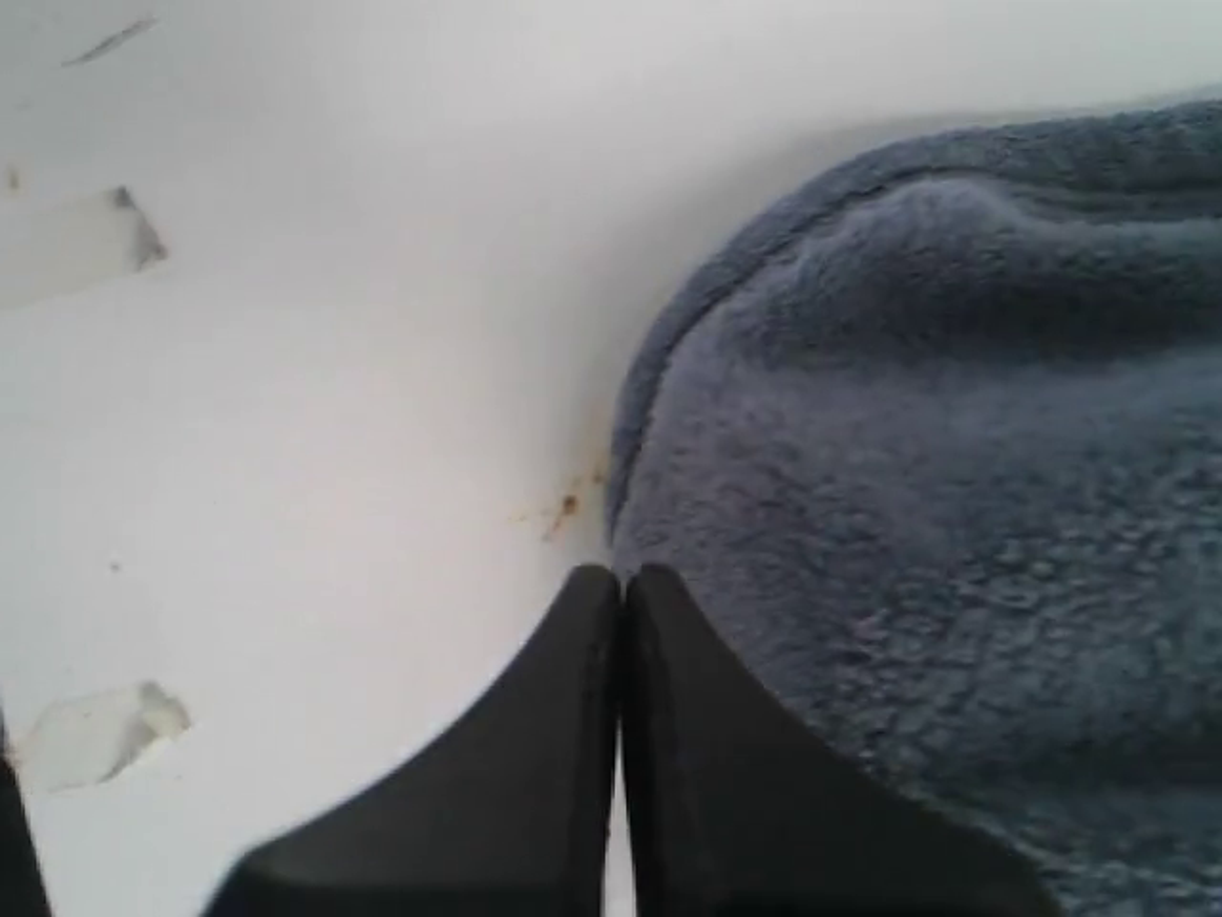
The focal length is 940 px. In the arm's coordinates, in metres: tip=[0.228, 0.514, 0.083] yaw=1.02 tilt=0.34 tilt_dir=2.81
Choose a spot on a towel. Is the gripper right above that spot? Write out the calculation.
Towel: at (955, 480)
Going straight down, the gripper lands at: (638, 569)
Gap right in the image ≈ 0.046 m
Gap up in the image ≈ 0.026 m
Image right, in the arm's axes = (cos(yaw), sin(yaw)) = (cos(1.02), sin(1.02)) = (0.523, 0.852)
Image up, in the arm's axes = (-sin(yaw), cos(yaw)) = (-0.852, 0.523)
Move = gap right × image right + gap up × image up = 0.046 × (0.523, 0.852) + 0.026 × (-0.852, 0.523) = (0.002, 0.053) m
Goal = tip + move = (0.228, 0.514) + (0.002, 0.053) = (0.230, 0.567) m
Distance to move = √(0.002² + 0.053²) = 0.053 m
Lined up (within 0.02 m)? 0.053 ≥ 0.02, so no
